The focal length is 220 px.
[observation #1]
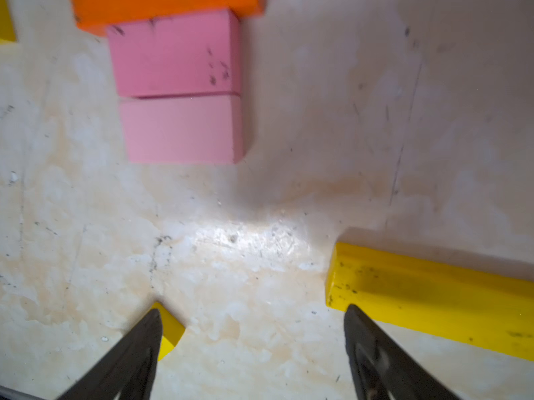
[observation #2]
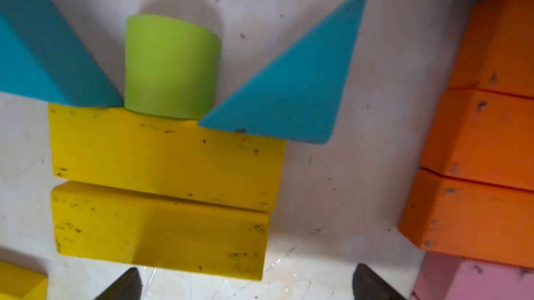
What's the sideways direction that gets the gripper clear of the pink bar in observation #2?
left
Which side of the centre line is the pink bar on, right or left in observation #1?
left
